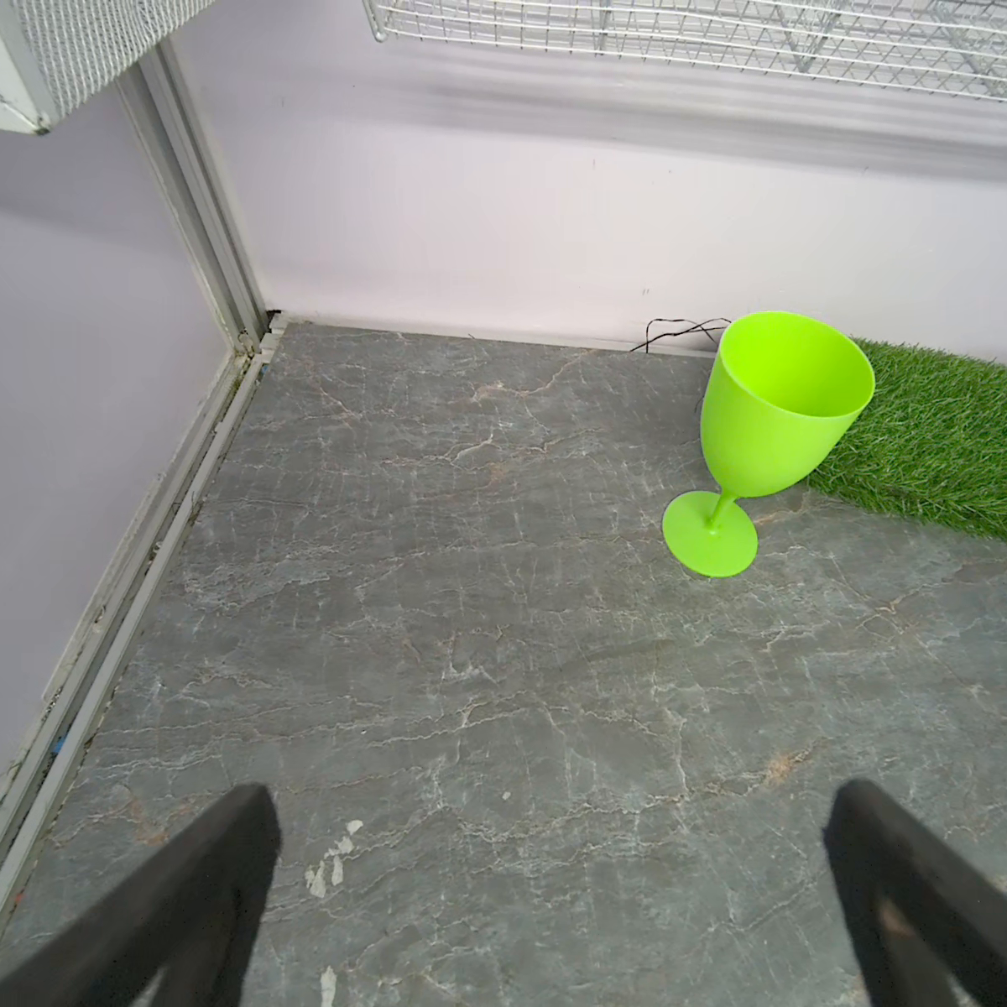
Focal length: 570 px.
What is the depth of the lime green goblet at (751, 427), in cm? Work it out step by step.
True size ≈ 18.1 cm
Endpoints: (667, 544), (826, 326)
Apparent size = √((826 − 667)² + (544 − 326)²) = 270 px
Distance from the camera = focal length × true size ÷ apparent size = 570 × 18.1 ÷ 270 = 38.2 cm
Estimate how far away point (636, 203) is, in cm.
49.8
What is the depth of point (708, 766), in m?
0.348
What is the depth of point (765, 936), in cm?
30.1
